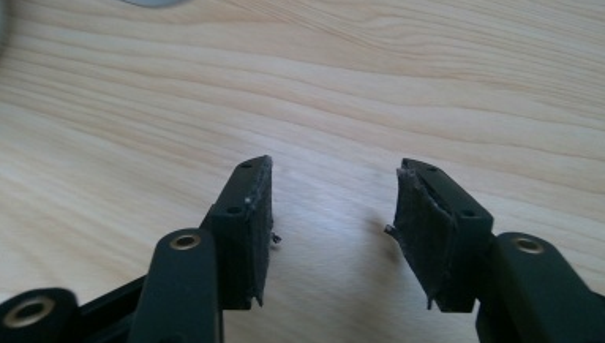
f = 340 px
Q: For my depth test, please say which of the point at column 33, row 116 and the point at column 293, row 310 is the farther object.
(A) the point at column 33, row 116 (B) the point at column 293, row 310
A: A
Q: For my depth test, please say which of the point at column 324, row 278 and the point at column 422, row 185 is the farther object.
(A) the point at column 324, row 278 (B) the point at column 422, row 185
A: A
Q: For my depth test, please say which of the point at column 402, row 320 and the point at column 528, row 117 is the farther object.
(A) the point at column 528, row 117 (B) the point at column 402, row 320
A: A
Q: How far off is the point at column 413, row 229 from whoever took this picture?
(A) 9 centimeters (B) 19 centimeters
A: A
